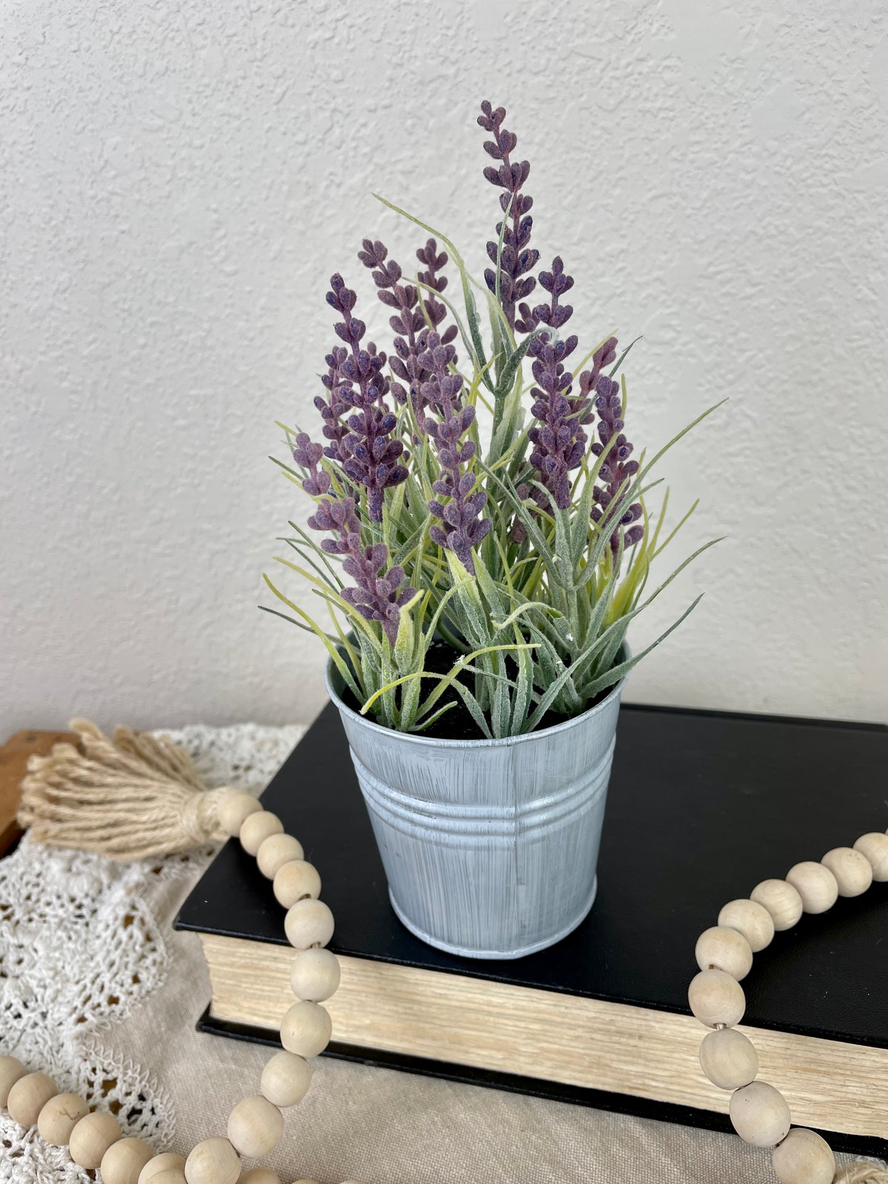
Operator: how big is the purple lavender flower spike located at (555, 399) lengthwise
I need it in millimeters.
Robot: 84
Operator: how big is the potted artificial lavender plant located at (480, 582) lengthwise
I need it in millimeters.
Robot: 272
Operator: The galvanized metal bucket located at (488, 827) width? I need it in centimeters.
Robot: 10.6
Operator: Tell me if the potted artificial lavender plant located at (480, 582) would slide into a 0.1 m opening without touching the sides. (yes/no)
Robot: No
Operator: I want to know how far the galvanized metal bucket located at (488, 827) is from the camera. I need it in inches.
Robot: 14.3
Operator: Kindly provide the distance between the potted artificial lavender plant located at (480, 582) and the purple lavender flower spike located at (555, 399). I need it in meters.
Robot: 0.058
